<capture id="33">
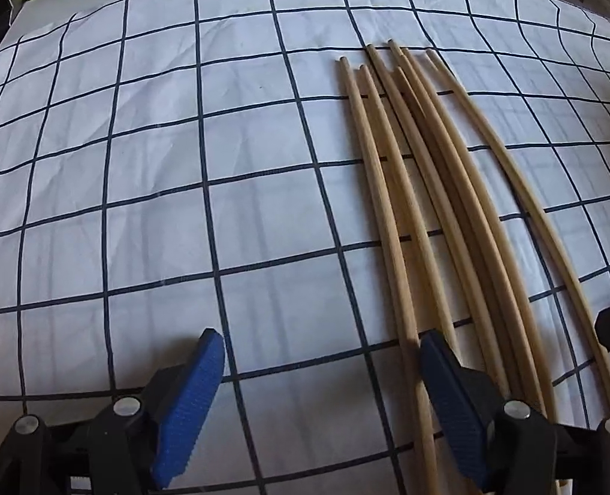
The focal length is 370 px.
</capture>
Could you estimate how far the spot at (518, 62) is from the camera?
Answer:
around 0.200 m
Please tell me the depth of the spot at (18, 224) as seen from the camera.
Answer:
around 0.138 m
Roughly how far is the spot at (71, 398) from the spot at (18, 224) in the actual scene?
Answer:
around 0.088 m
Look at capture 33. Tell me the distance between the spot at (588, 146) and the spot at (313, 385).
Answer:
around 0.218 m
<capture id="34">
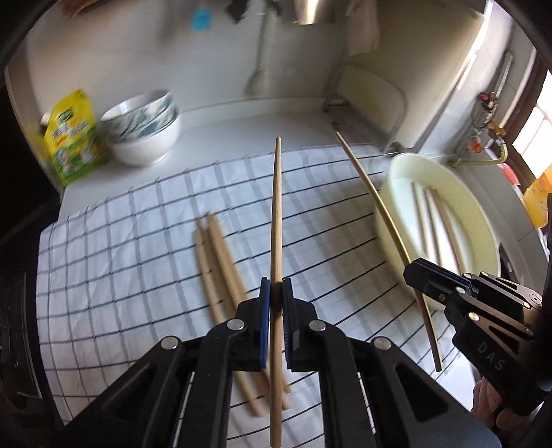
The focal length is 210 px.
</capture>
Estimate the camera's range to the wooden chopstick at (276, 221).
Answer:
around 0.149 m
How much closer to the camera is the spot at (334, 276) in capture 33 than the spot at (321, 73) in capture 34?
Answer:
0.265 m
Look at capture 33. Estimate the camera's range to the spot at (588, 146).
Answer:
around 0.177 m
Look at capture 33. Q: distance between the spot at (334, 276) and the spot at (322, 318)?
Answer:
around 0.017 m
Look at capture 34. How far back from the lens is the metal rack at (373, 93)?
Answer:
around 0.348 m
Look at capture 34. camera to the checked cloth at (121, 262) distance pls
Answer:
around 0.225 m
